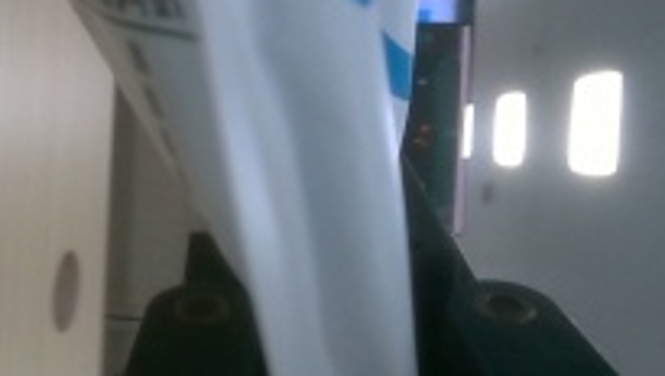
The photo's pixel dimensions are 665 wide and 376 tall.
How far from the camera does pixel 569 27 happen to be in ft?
11.385

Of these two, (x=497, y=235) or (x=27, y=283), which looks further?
(x=497, y=235)

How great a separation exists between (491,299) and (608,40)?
346.3 centimetres

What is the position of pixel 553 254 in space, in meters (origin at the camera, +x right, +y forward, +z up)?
(1.048, 3.597, -0.316)

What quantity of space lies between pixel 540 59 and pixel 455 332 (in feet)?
12.411

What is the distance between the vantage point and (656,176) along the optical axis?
9.991 ft

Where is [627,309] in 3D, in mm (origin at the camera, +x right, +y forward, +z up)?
(1236, 3205, -511)

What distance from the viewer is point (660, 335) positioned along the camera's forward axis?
304.4 cm

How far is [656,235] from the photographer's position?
3.053m

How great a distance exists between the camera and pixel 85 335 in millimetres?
473

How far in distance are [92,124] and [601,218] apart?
124.44 inches

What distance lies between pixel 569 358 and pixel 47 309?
1.220 feet

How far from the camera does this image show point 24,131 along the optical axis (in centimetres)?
33.7

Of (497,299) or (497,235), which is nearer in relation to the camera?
(497,299)

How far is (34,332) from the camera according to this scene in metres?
0.371

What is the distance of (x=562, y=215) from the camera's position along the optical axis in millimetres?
3535

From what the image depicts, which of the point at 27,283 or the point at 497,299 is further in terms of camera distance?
the point at 27,283

